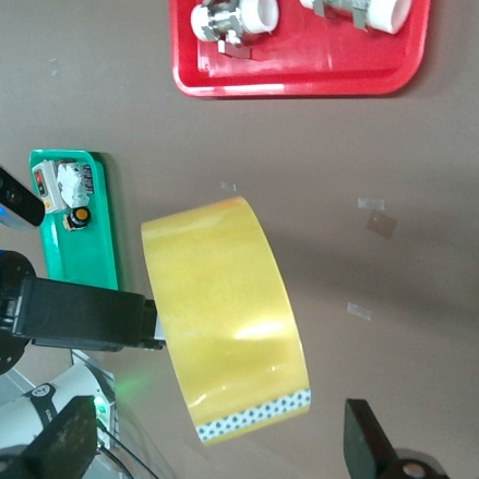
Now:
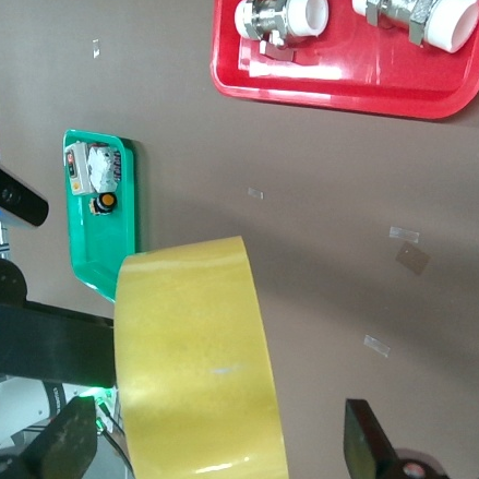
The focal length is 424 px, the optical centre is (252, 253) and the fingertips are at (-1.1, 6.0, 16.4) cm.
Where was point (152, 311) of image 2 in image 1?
[179, 266]
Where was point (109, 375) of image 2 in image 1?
[137, 334]
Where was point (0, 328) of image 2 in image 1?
[36, 296]
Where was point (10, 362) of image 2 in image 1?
[49, 326]
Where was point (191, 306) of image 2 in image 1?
[212, 258]
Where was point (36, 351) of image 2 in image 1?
[71, 316]
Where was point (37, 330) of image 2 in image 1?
[69, 296]
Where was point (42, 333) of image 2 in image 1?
[73, 299]
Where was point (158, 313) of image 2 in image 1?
[185, 267]
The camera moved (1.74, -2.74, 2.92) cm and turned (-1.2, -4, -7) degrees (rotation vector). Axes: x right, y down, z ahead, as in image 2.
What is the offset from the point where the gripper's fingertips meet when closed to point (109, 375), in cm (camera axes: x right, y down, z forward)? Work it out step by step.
Match in image 1: (137, 334)
Lens distortion: small
Without the rotation = (137, 334) rotated by (1.2, 4, 7) degrees = (160, 311)
Shift in y = 311 - 375 = -64 px
Pixels from centre = 311 - 253 = 58 px
Depth = (focal length * move down - pixels from centre * move ahead) / shift = (424 * (-2.74) - 58 * 2.92) / (-64) = (-1161.76 - 169.36) / (-64) = -1331.12 / (-64) = 20.8 cm
Right of the camera = (x - centre x) * depth / focal length = (109 - 252) * 20.8 / 424 = -7.0 cm
Down from the camera = (y - centre y) * depth / focal length = (375 - 253) * 20.8 / 424 = 6.0 cm
Offset = (right, down, depth) - fingertips = (-7.0, 6.0, 20.8) - (-1.1, 6.0, 16.4) = (-5.9, 0.0, 4.4) cm
Between the fingers? no
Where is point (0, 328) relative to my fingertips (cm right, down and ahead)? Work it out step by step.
Match in image 1: (36, 296)
Lens distortion: small
Without the rotation = (36, 296) rotated by (1.2, 4, 7) degrees = (69, 262)
Shift in x = 69 - 0 = 69 px
Pixels from centre = 69 - 252 = -183 px
Depth = (focal length * move right - pixels from centre * move ahead) / shift = (424 * 1.74 - (-183) * 2.92) / 69 = (737.76 - (-534.36)) / 69 = 1272.12 / 69 = 18.4 cm
Right of the camera ~ -11.1 cm
Down from the camera ~ 3.3 cm
Offset = (right, down, depth) - fingertips = (-11.1, 3.3, 18.4) - (-1.1, 6.0, 16.4) = (-10.0, -2.7, 2.0) cm
Between the fingers? no
